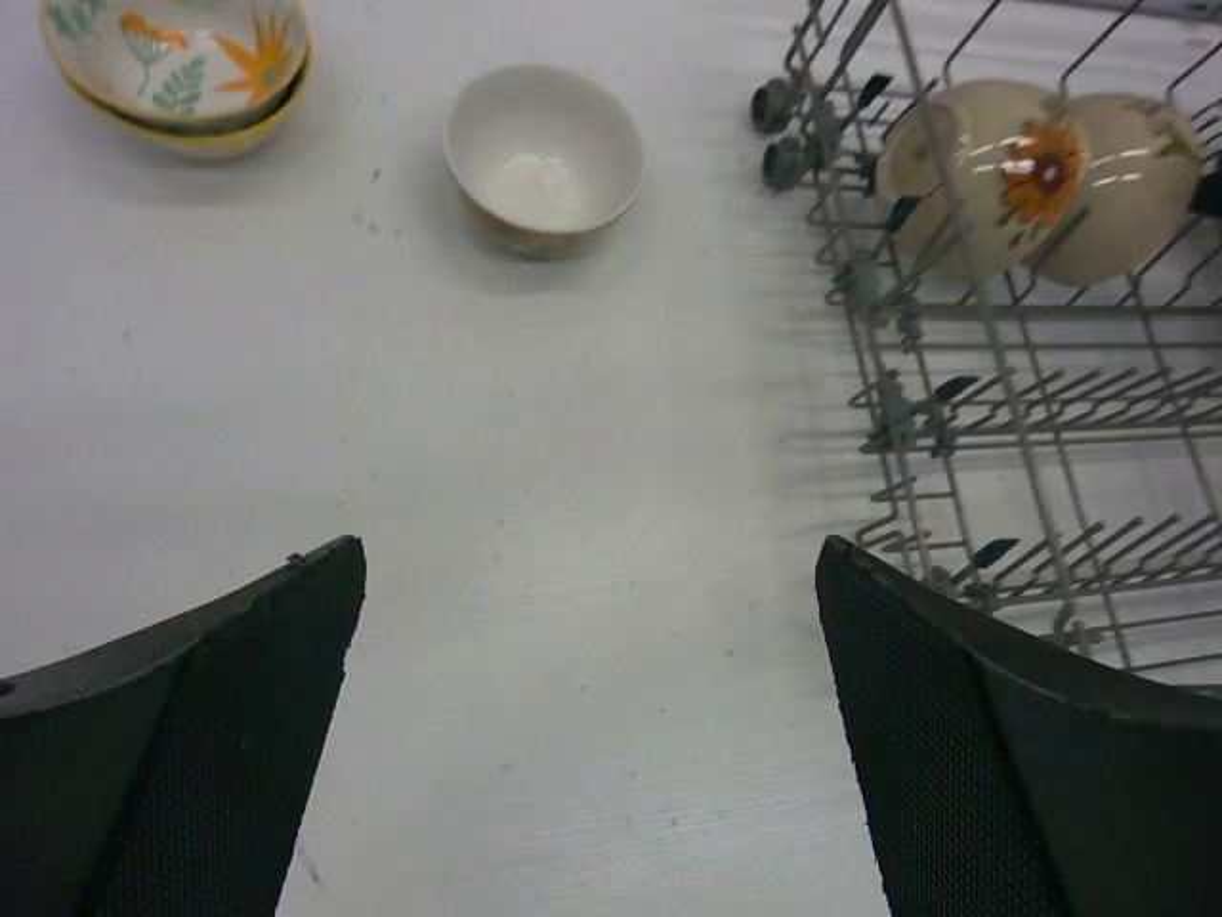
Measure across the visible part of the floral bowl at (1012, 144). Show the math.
Actual size ≈ 10.2 cm
Edges: (941, 92), (1023, 256)
Size in pixels = sqrt((1023 - 941)^2 + (256 - 92)^2) = 183 px
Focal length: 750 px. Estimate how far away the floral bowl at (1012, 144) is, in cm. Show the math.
Depth = focal length * actual size / size in pixels = 750 * 10.2 / 183 = 41.8 cm
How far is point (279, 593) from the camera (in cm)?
11.6
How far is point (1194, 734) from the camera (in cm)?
5.0
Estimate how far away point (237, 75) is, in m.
0.420
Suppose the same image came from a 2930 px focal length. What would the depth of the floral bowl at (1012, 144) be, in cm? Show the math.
Depth = focal length * actual size / size in pixels = 2930 * 10.2 / 183 = 163.3 cm
